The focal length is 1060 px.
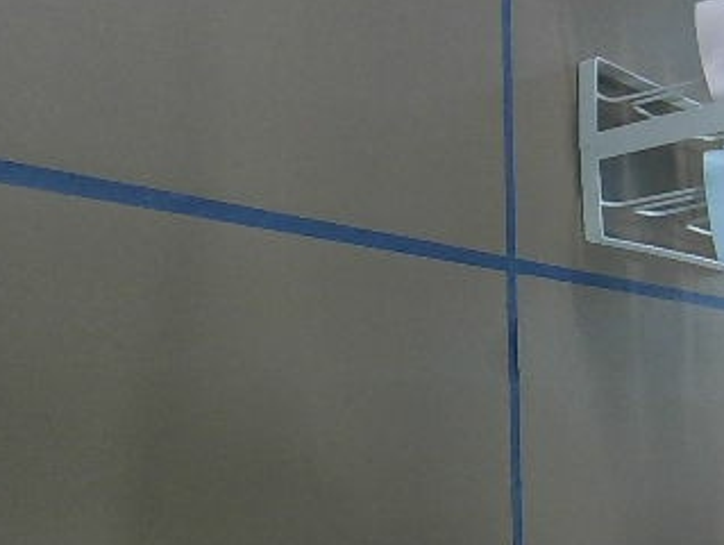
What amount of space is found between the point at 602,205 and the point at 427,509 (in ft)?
0.91

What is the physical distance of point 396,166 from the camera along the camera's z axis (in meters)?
0.62

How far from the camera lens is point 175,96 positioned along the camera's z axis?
20.11 inches

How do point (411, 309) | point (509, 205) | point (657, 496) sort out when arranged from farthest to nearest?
point (657, 496)
point (509, 205)
point (411, 309)

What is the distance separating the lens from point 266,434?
525 mm

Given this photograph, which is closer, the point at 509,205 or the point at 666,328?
the point at 509,205

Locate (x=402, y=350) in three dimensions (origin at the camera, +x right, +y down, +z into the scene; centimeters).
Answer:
(2.3, 4.5, 60.9)

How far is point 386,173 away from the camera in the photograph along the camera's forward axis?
0.62 m

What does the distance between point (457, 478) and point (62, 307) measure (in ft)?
0.93

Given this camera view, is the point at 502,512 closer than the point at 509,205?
Yes

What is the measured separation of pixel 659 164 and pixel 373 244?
0.34m

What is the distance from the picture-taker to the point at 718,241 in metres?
0.71

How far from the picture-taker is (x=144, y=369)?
1.564ft

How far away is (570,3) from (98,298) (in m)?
0.46

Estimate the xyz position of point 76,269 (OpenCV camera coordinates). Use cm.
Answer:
(-12.5, -0.2, 45.7)

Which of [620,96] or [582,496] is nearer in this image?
[582,496]

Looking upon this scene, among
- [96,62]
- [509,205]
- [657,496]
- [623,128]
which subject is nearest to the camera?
[96,62]

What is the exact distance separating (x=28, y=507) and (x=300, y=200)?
0.722ft

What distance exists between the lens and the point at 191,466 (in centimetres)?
49.0

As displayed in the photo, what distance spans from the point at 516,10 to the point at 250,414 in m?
0.36

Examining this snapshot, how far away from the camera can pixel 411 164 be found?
0.63 meters

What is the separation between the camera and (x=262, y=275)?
0.54 m

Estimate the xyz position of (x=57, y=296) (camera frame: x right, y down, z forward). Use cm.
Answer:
(-13.1, 1.0, 44.9)
